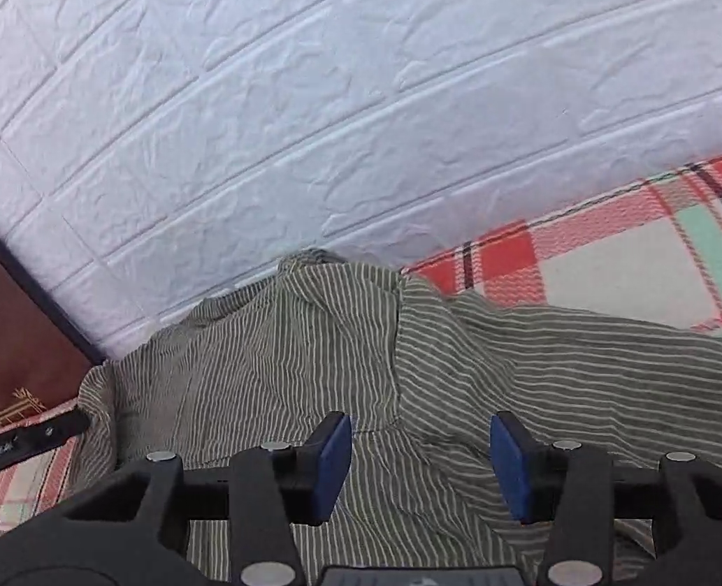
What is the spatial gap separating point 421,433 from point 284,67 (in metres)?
0.231

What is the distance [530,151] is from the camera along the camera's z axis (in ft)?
1.043

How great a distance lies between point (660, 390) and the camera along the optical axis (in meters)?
0.165

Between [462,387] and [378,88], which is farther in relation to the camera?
[378,88]

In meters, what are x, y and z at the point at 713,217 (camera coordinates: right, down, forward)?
(0.175, -0.039, 0.216)

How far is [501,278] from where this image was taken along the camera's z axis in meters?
0.273

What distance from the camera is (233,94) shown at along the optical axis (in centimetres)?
31.8

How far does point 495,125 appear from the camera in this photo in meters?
0.310

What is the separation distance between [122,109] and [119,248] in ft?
0.421

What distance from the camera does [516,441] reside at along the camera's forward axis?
0.327 ft

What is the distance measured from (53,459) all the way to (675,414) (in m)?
0.535

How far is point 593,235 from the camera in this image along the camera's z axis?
25.8 centimetres

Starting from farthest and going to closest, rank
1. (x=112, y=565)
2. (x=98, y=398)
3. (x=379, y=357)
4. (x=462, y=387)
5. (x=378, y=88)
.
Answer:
(x=98, y=398), (x=378, y=88), (x=379, y=357), (x=462, y=387), (x=112, y=565)

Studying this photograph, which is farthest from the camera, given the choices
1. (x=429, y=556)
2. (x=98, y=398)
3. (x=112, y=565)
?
(x=98, y=398)

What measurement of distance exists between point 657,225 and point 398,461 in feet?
0.570

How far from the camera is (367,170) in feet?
1.127

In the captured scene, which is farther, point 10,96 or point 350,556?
point 10,96

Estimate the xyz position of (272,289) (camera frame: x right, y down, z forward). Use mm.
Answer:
(-64, -3, 375)

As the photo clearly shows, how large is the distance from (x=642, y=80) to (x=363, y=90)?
0.176m

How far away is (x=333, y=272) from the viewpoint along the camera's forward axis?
0.986 feet

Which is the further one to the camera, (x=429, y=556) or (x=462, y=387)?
(x=462, y=387)

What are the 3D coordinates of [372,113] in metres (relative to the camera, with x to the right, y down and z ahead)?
(0.005, -0.113, 0.317)

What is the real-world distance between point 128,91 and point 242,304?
0.613 ft
